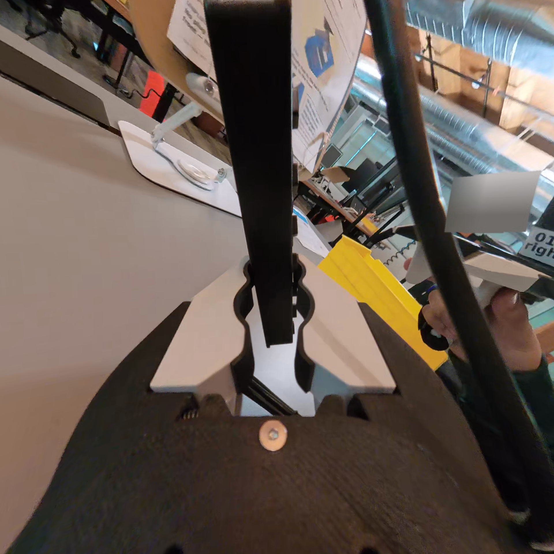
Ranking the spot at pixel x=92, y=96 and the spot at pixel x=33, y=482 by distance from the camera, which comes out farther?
The spot at pixel x=92, y=96 is farther.
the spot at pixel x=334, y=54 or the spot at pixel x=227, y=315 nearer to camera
The spot at pixel x=227, y=315, it seems.
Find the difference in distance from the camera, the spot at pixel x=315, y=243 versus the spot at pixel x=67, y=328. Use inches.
I'd say 23.0 inches.
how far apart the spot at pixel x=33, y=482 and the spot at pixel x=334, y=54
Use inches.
I get 21.4 inches.
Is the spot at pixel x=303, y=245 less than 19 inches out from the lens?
no
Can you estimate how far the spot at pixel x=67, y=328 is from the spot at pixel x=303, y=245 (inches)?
approx 20.6 inches
